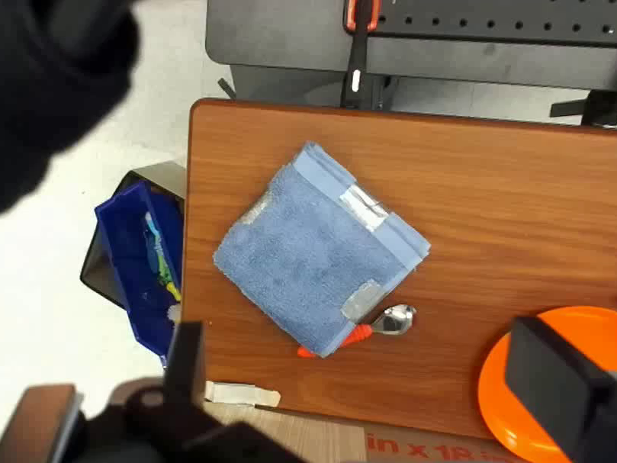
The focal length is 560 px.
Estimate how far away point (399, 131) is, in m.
0.56
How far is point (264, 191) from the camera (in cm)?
59.3
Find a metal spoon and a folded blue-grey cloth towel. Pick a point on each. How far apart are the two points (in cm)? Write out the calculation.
Metal spoon: pixel (396, 319), depth ≈ 59.6 cm
Folded blue-grey cloth towel: pixel (306, 252), depth ≈ 56.7 cm
Gap in the image plane ≈ 12.1 cm
Depth gap = 59.6 - 56.7 = 2.9 cm
Distance = √(gap in the image plane² + depth gap²) = √(12.1² + 2.9²) = 12.4 cm
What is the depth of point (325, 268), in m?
0.57
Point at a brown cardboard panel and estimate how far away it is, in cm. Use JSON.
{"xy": [437, 443], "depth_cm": 61.3}
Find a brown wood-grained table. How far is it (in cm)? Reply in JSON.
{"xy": [535, 207], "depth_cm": 55.4}
